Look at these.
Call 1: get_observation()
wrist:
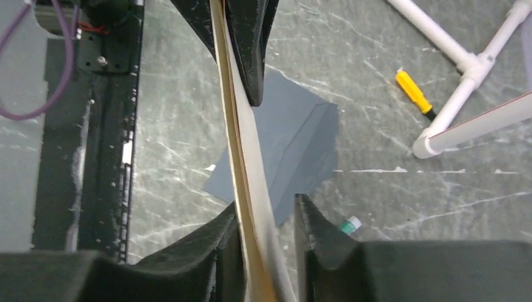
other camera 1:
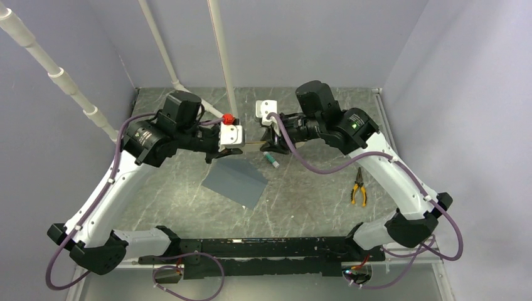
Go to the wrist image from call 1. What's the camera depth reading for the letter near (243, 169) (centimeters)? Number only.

10.9

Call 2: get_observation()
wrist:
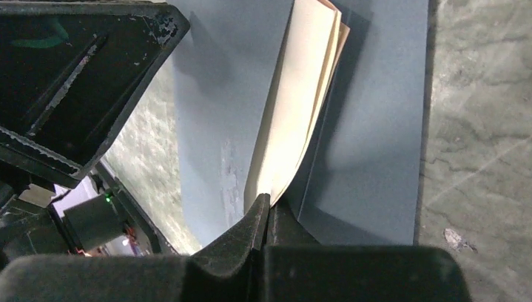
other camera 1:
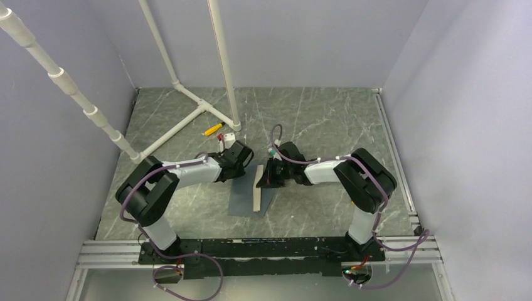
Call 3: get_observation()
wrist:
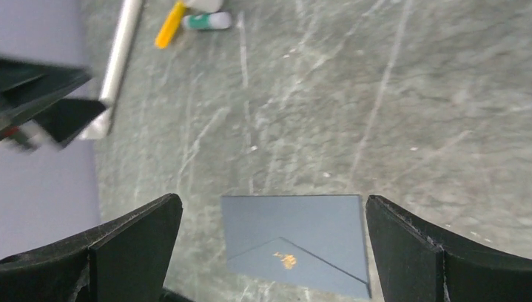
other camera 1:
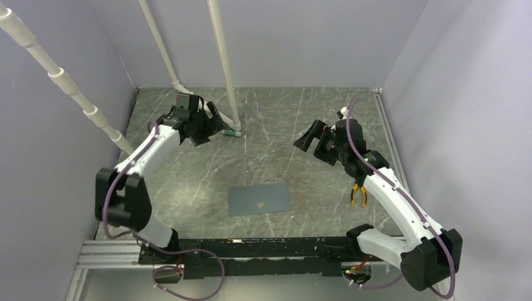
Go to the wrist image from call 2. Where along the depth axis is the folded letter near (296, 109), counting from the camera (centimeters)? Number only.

12.1

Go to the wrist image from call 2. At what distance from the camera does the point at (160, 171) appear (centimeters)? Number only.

28.3

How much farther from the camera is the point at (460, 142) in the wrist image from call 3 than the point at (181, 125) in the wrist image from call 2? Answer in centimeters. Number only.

5.1

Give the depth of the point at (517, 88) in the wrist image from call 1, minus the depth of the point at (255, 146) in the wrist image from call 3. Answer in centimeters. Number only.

16.7

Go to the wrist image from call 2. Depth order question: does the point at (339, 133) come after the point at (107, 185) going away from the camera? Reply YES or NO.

NO

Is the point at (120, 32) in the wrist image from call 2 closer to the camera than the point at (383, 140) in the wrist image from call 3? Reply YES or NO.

YES

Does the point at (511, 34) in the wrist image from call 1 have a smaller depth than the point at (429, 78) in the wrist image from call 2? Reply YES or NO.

NO

